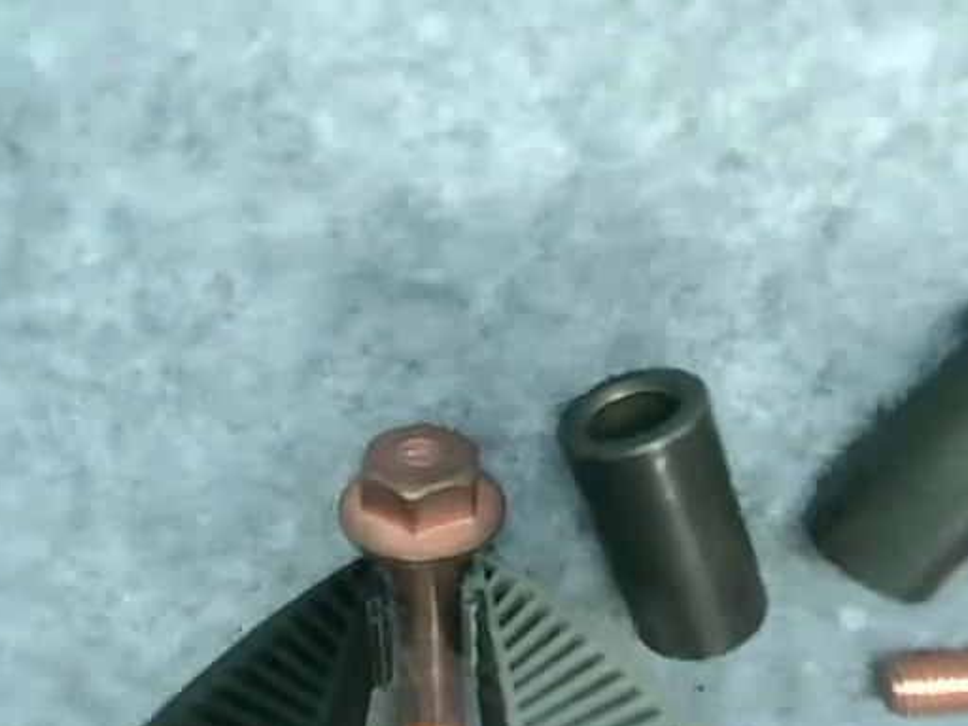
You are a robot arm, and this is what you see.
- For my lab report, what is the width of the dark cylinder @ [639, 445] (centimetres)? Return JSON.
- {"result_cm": 1.6}
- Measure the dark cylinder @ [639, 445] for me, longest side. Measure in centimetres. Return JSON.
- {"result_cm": 3.6}
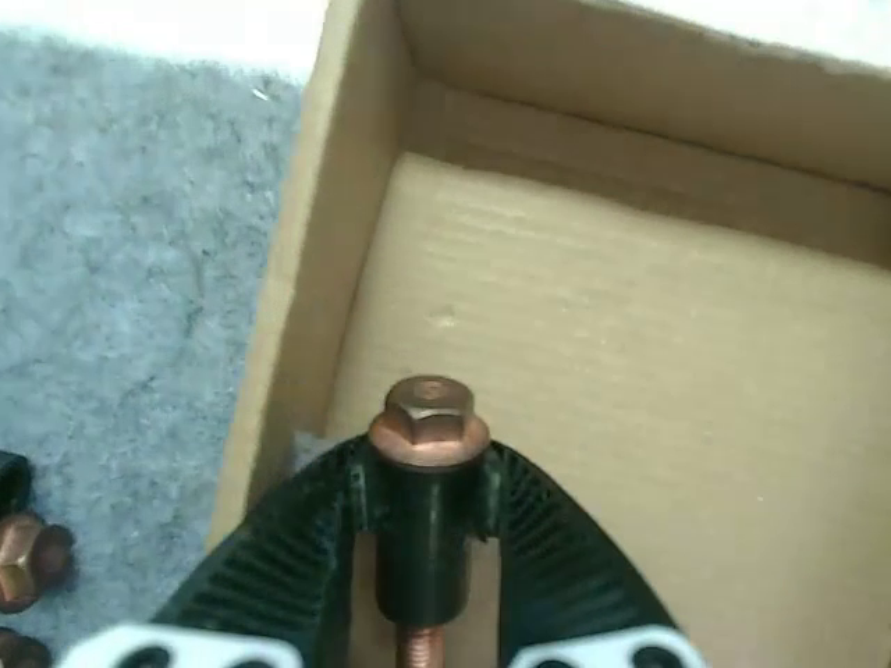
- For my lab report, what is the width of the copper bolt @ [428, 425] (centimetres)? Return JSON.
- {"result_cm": 1.9}
